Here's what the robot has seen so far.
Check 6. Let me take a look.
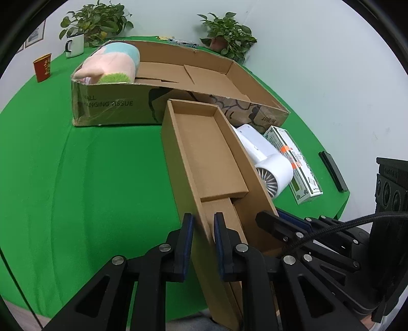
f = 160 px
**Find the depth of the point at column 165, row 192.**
7.5 inches

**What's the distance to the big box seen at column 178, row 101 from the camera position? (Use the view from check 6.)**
8.2 inches

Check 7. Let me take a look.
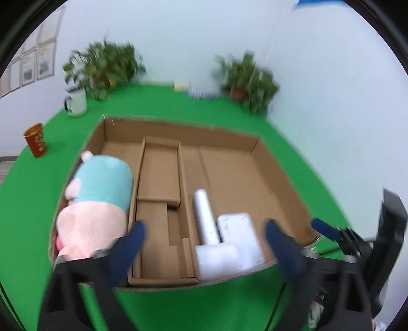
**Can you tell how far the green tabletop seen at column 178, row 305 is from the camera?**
7.3 inches

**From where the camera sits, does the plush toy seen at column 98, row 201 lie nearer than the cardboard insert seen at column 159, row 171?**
yes

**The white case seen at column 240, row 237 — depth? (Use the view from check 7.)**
10.4 inches

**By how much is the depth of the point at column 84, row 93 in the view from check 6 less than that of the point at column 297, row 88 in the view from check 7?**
23.8 inches

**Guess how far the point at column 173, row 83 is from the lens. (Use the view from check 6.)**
14.3 inches

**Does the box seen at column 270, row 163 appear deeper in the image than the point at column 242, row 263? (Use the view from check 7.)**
yes

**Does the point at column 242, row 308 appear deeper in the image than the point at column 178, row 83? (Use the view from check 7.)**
no

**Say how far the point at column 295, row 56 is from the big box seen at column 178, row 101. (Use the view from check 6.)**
37.0 inches

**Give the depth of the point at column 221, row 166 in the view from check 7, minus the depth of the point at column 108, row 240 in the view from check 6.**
12.6 inches

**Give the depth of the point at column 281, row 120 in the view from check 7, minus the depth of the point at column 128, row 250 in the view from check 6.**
31.5 inches

